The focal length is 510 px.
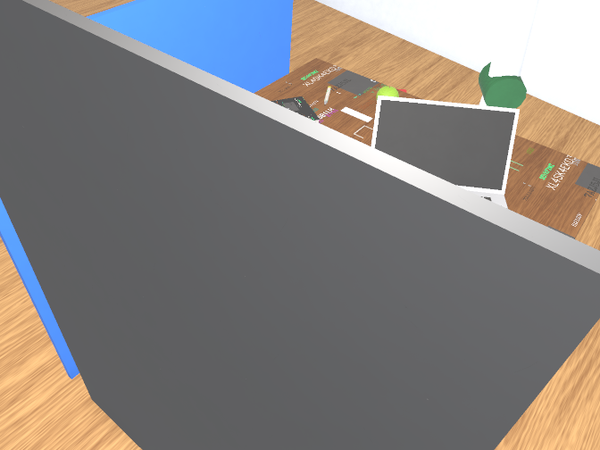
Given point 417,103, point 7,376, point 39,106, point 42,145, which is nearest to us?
point 39,106

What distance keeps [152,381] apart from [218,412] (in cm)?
23.8

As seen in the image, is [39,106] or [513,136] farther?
[513,136]

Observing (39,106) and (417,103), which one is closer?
(39,106)

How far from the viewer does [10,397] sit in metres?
1.635

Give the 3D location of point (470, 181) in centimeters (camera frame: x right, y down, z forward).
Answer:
(41.9, -10.6, 126.7)

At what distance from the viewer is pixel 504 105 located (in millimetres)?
1329

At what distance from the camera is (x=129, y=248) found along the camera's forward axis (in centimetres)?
73.6

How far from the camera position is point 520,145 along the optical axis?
1451 millimetres

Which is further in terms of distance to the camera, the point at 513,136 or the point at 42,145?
the point at 513,136

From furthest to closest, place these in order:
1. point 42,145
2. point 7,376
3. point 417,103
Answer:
point 7,376, point 417,103, point 42,145

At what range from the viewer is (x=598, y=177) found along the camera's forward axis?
1366 millimetres

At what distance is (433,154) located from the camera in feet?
4.139

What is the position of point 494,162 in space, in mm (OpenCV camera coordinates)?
(471, -153, 1258)

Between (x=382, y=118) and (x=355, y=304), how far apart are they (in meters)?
0.870

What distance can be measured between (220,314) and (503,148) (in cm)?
89.2

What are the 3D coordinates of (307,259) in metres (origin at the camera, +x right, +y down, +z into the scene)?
(0.007, 0.032, 0.474)

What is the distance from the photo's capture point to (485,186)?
126.7 cm

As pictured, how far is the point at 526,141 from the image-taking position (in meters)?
1.469

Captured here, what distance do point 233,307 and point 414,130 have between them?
0.800 meters

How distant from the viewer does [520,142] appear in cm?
146.4

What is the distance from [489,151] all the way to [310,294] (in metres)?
0.911

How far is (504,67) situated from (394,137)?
32.4 centimetres
